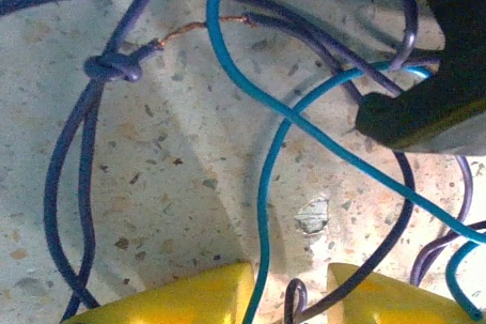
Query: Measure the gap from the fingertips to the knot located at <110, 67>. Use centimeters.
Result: I'd put it at 6.0 cm.
